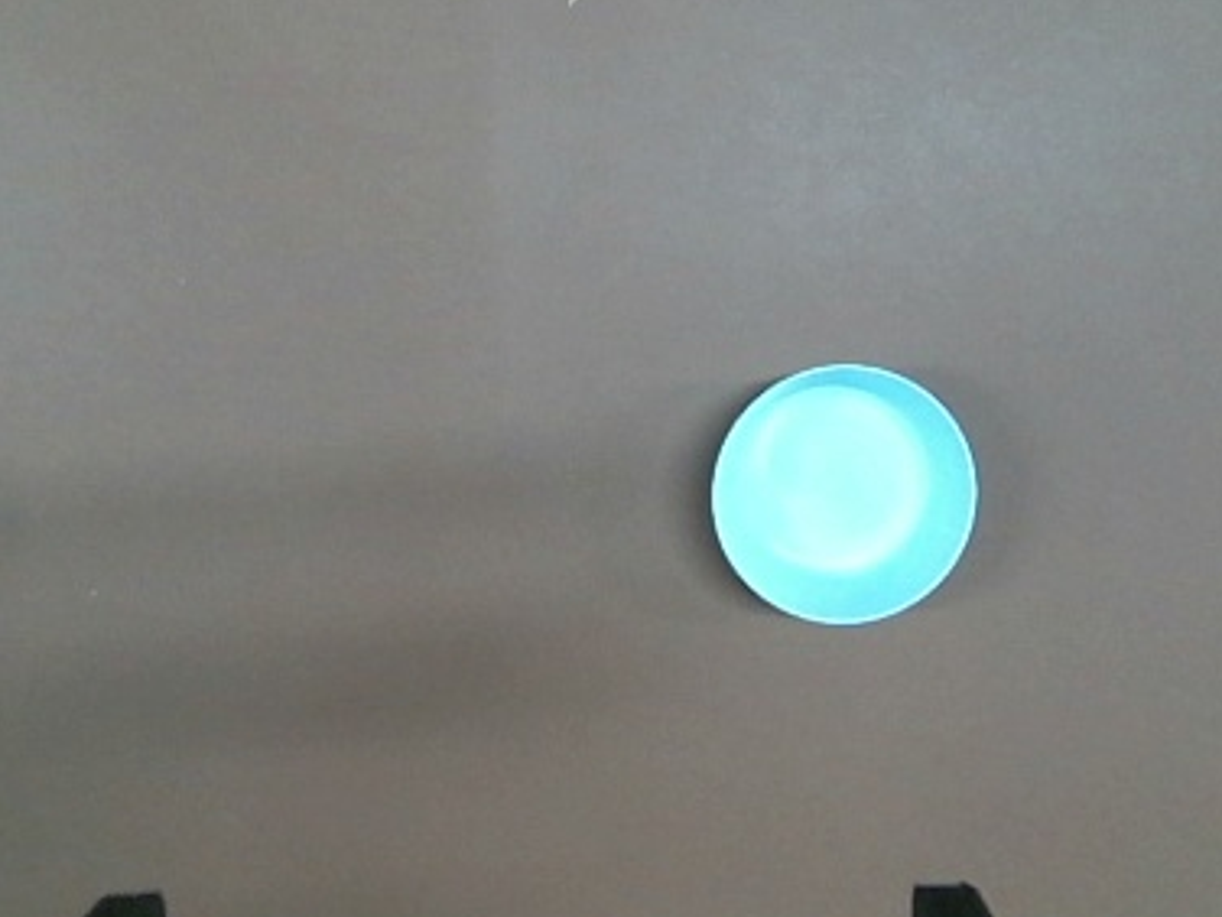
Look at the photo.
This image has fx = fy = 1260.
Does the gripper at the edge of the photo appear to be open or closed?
The gripper appears to be open, as its two dark fingertips are far apart.
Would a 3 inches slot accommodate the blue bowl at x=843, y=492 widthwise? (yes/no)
No
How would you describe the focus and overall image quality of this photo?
Slightly soft and grainy
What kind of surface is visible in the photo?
The photo shows a plain, smooth, greyish-brown surface.
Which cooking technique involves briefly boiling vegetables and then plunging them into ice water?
Blanching
